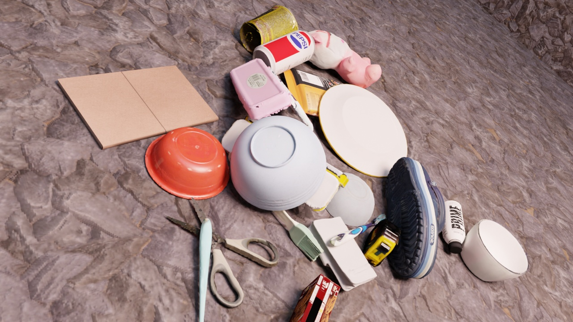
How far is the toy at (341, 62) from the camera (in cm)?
100.4
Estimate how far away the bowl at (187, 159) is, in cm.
61.3
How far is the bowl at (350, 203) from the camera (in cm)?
72.3
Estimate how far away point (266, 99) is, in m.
0.72
